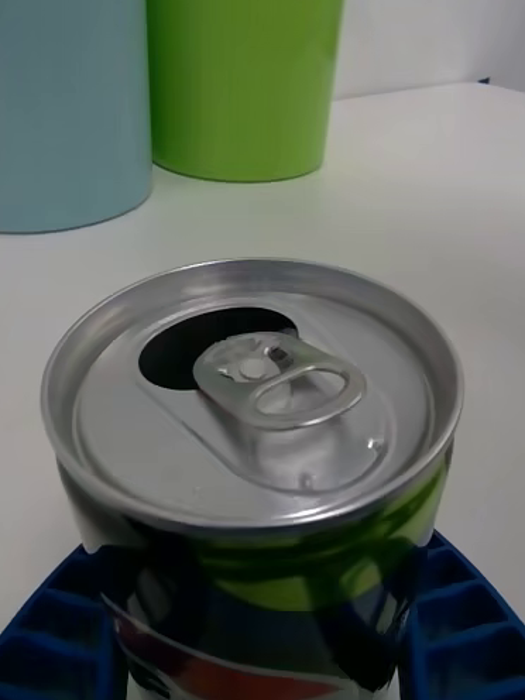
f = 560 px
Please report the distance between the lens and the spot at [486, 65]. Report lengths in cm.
80.2 centimeters
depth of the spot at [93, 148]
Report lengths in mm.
319 millimeters
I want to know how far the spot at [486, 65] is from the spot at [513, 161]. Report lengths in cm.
40.3 centimeters
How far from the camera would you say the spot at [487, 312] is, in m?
0.285 meters
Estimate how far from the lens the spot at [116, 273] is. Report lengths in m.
0.299 meters
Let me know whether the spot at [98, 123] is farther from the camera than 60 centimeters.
Nope
